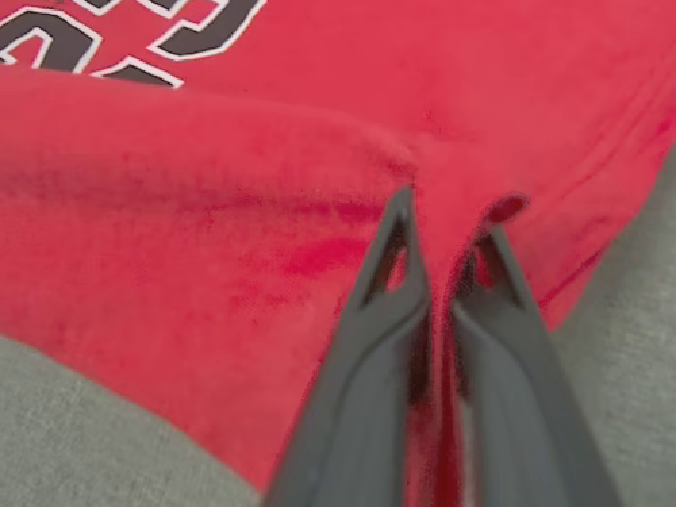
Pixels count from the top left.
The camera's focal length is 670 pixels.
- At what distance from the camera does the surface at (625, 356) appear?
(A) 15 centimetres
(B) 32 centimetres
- (A)
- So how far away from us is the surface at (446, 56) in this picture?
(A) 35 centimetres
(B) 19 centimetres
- (B)
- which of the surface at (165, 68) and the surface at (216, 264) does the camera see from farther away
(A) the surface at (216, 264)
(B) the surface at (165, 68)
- (B)
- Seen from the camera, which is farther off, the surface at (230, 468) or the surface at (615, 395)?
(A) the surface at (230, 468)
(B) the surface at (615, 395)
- (A)
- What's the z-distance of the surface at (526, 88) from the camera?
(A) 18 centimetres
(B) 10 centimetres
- (A)
